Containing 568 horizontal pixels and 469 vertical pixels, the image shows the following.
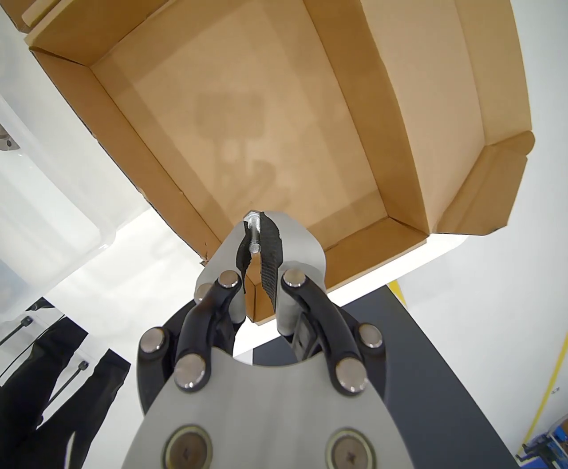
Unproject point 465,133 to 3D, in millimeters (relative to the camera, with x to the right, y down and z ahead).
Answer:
(232, -113, 235)

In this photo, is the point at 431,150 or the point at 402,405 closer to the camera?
the point at 431,150

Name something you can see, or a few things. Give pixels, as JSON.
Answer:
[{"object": "small silver bolt", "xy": [255, 230]}]

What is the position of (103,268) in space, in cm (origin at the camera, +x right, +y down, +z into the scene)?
(-22.7, 5.4, 28.7)

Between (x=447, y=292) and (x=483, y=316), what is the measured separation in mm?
469

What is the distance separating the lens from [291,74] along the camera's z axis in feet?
0.677

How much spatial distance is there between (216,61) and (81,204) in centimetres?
22.1

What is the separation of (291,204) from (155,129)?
0.164 meters

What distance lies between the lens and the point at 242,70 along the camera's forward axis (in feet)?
0.662

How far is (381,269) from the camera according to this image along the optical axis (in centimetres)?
31.3

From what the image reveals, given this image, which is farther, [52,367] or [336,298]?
[52,367]

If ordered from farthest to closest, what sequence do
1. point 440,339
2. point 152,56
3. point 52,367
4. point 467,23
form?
point 440,339, point 52,367, point 467,23, point 152,56

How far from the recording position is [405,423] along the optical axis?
0.562 meters

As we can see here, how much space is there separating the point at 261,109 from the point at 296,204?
110 mm

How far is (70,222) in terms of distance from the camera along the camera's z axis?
256 mm

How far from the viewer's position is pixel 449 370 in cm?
61.1

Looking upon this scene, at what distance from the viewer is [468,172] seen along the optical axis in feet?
0.811

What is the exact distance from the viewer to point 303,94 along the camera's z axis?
214mm
